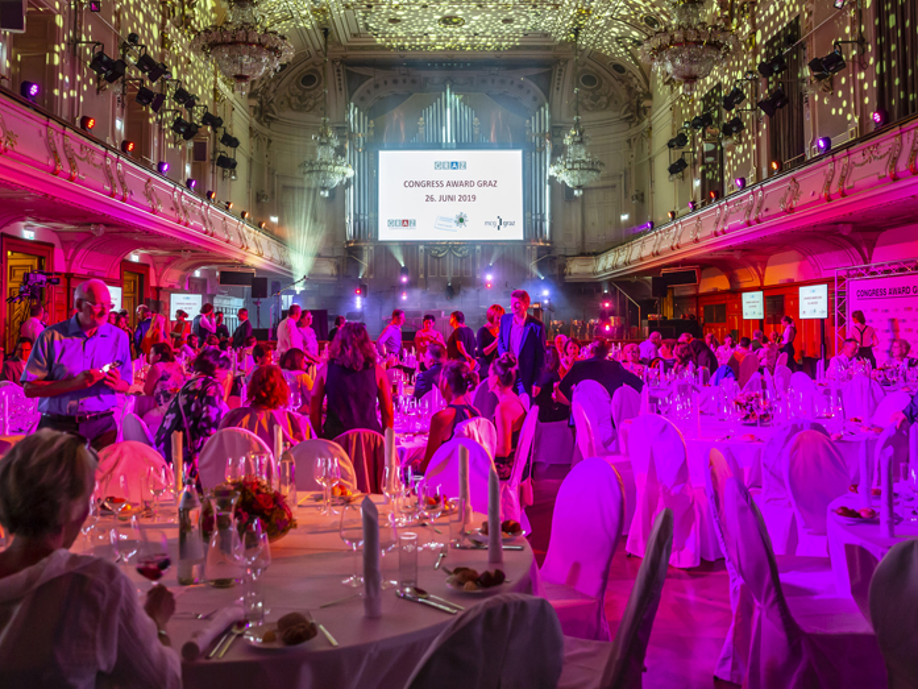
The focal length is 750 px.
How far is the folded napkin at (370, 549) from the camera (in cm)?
179.6
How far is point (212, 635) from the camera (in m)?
1.65
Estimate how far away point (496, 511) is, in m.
2.19
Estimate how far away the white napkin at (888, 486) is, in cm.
242.4
